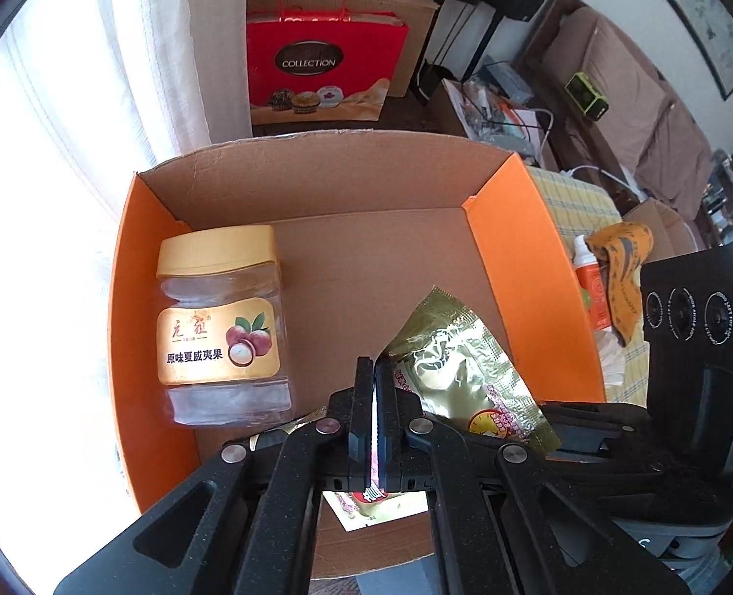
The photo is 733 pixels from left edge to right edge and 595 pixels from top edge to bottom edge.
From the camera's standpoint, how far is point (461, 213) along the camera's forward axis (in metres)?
0.288

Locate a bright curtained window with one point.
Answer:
(57, 171)

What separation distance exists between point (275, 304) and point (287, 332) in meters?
0.054

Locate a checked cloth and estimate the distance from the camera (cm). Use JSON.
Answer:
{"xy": [575, 200], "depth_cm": 36.0}

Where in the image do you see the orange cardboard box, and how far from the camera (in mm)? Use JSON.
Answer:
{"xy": [530, 277], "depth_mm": 216}

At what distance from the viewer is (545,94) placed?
2.146 feet

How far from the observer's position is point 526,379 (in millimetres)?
225

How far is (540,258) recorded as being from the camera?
0.669ft

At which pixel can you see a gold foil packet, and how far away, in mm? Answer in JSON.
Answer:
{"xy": [462, 364], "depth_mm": 121}

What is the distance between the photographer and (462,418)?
11.2cm

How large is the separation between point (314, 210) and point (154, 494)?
24.4cm

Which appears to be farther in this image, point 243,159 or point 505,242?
point 505,242

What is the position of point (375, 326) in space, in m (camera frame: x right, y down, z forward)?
(0.007, 0.023, 0.237)

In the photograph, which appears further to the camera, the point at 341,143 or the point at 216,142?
the point at 216,142

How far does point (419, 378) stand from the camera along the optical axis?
121 millimetres

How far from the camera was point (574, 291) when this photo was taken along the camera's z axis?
0.574 feet

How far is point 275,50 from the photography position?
1.140 feet

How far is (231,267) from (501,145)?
618 mm

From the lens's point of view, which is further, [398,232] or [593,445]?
[398,232]

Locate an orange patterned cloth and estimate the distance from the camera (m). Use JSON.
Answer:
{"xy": [624, 269], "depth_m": 0.284}

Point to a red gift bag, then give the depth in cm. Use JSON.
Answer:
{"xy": [321, 60], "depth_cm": 39.0}

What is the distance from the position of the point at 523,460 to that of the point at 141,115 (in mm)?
269

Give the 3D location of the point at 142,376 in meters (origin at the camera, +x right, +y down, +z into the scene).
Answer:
(-0.132, 0.047, 0.137)
